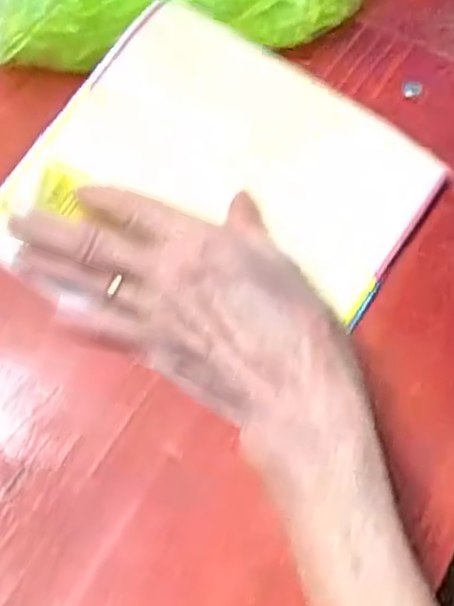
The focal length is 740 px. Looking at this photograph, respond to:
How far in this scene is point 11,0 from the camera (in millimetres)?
390

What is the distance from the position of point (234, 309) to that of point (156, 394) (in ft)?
0.19

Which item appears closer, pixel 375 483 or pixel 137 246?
pixel 375 483

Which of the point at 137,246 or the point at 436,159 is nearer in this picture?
the point at 137,246

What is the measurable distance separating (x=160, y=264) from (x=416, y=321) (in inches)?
5.07

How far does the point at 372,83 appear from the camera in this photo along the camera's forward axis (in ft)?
1.33

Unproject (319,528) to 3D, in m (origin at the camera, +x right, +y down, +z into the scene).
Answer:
(0.032, 0.076, 0.268)

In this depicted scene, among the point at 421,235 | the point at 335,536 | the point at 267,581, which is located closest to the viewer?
the point at 335,536

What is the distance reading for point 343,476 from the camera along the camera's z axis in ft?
0.88

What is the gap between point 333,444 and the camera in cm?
27.1

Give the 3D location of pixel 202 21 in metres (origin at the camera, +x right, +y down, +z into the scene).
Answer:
(-0.013, -0.145, 0.364)

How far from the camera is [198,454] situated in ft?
1.05

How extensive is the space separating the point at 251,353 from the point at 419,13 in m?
0.27

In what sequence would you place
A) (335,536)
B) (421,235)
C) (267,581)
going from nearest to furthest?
(335,536)
(267,581)
(421,235)

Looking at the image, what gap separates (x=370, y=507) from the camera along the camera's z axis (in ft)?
0.87

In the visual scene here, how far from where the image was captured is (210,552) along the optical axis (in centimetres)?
30.8

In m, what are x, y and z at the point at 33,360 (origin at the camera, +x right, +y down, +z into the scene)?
(-0.086, 0.024, 0.339)

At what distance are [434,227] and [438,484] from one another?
12.5 centimetres

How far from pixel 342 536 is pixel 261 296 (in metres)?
0.09

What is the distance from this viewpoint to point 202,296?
0.996 ft

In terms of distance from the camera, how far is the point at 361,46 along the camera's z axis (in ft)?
1.38

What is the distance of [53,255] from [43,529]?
114 millimetres

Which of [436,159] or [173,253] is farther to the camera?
[436,159]
